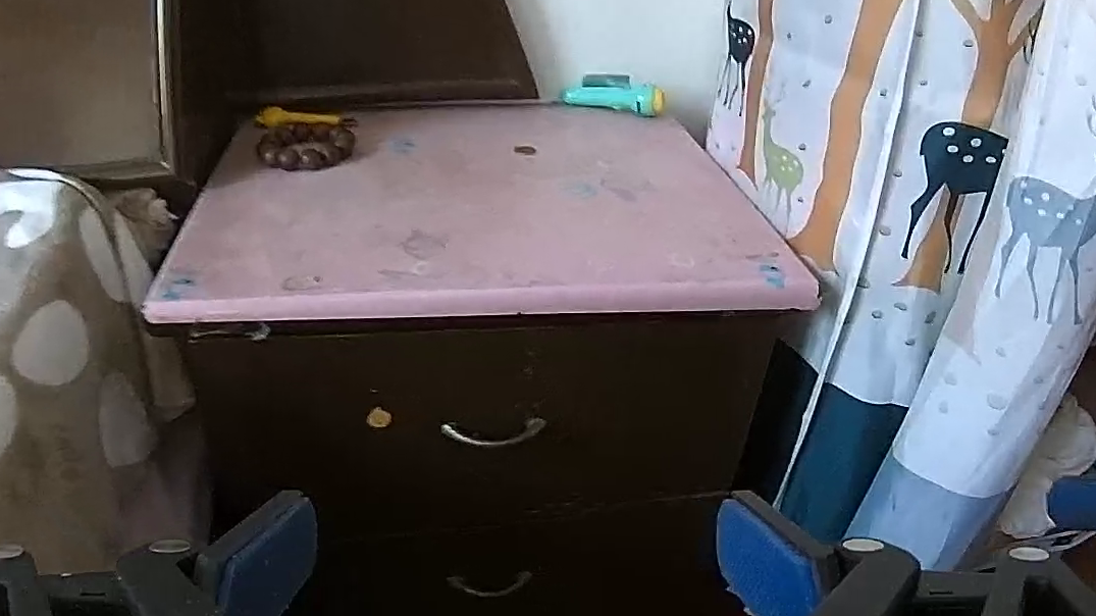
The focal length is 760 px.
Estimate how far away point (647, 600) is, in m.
0.735
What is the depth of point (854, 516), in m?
0.606
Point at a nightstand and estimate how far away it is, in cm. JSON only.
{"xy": [484, 242], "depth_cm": 55.6}
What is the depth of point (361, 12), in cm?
72.9
